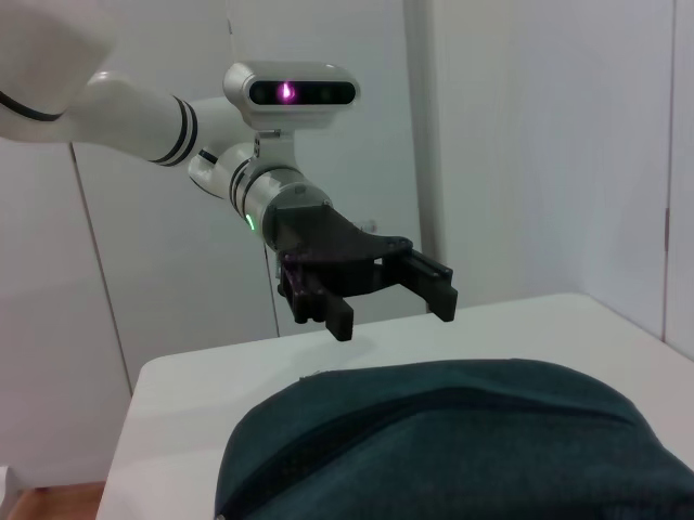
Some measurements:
Operator: Could you estimate how much farther pixel 343,130 is from the camera than pixel 628,365?
Robot: By about 0.67 metres.
Operator: Could you estimate how much farther pixel 436,191 is from the camera than pixel 187,468?
Robot: By about 0.81 metres.
Operator: Could you estimate how much farther pixel 84,199 is from the camera than pixel 478,336?
Robot: By about 0.59 metres.
Operator: How far would I have to move to get from pixel 53,327 to pixel 478,336 in a straight line?
Robot: It's about 1.07 metres.
Operator: Report the depth value at pixel 53,327.
Robot: It's 1.48 metres away.
